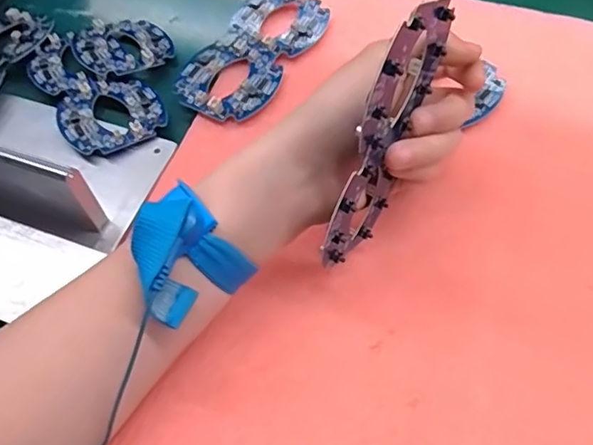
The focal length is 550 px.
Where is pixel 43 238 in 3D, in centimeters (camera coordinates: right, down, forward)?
(-14.9, 1.0, 32.2)

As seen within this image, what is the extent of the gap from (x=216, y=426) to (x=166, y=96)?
8.69 inches

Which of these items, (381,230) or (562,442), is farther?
(381,230)

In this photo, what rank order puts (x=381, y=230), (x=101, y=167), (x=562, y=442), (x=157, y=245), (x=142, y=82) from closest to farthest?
(x=157, y=245), (x=562, y=442), (x=381, y=230), (x=101, y=167), (x=142, y=82)

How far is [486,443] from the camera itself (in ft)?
0.834

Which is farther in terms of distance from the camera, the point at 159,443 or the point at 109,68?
the point at 109,68

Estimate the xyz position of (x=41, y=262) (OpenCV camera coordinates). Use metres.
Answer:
(-0.144, 0.023, 0.311)

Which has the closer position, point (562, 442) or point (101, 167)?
point (562, 442)

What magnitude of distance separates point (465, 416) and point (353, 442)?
5.5cm

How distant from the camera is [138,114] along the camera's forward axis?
0.360m

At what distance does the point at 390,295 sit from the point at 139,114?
199 mm

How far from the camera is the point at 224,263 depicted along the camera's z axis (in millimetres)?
247

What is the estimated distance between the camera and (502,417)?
0.260m

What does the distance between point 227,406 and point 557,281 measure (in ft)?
0.606

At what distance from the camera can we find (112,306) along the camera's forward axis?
0.762ft

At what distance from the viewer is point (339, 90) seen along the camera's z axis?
0.240 m

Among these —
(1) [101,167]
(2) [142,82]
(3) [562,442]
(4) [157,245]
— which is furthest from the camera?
(2) [142,82]

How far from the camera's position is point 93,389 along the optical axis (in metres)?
0.234

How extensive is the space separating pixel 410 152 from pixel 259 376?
13.2 cm

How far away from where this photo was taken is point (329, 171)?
254 mm

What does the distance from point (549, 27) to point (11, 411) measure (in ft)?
1.367

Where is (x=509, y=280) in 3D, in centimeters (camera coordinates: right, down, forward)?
(11.4, 3.1, 29.4)

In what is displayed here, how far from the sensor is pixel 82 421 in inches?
9.18
